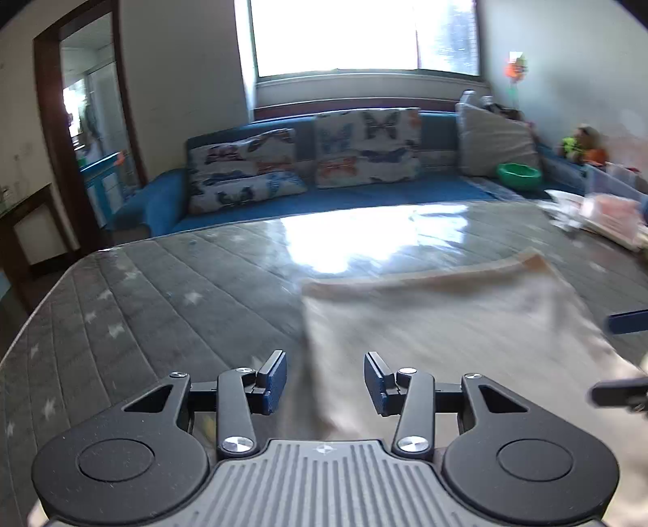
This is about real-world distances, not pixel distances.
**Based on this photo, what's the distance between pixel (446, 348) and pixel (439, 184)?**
~1.48 m

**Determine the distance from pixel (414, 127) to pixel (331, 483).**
~1.81 m

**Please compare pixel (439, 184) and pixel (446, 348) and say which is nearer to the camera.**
pixel (446, 348)

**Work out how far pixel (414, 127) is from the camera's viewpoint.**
~1.51 m

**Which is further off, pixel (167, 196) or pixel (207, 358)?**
pixel (167, 196)

